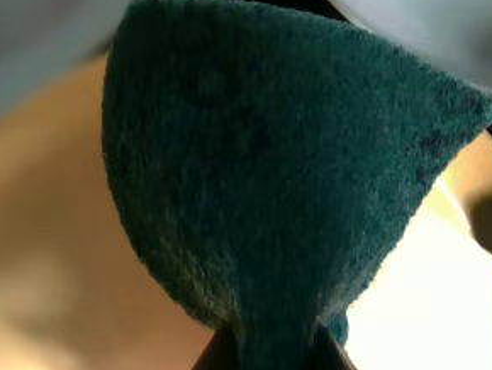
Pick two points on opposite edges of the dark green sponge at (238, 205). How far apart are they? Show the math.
True size: about 5.1 cm
Endpoints: (104, 129), (369, 281)
Apparent size = sqrt((369 - 104)^2 + (281 - 129)^2) = 305 px
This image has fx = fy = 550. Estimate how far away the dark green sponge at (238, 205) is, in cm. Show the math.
Distance = focal length * true size / apparent size = 550 * 5.1 / 305 = 9.2 cm
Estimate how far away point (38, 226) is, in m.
0.127
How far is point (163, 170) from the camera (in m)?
0.087
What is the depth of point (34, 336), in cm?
12.7
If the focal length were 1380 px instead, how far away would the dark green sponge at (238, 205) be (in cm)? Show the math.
Distance = focal length * true size / apparent size = 1380 * 5.1 / 305 = 23.1 cm
